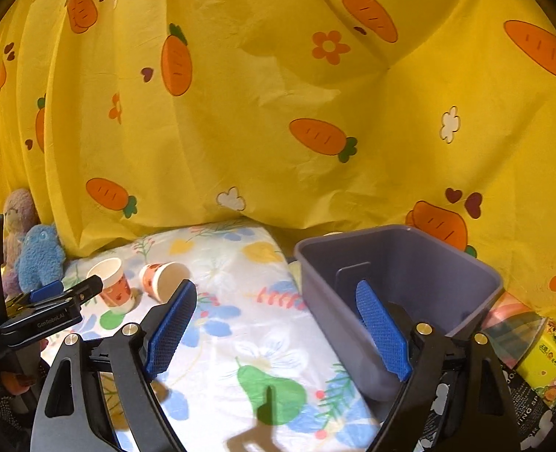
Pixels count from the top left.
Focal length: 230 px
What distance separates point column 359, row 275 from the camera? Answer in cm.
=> The estimated depth of point column 359, row 275 from the camera is 36.8 cm.
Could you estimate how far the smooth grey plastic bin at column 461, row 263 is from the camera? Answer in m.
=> Along the camera's viewing axis, the smooth grey plastic bin at column 461, row 263 is 0.249 m out.
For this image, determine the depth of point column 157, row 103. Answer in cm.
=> In camera coordinates, point column 157, row 103 has a depth of 33.4 cm.
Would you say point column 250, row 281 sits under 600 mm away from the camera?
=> Yes
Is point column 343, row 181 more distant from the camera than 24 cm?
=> Yes
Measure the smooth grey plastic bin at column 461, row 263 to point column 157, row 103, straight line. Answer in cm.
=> The smooth grey plastic bin at column 461, row 263 and point column 157, row 103 are 57.3 cm apart.
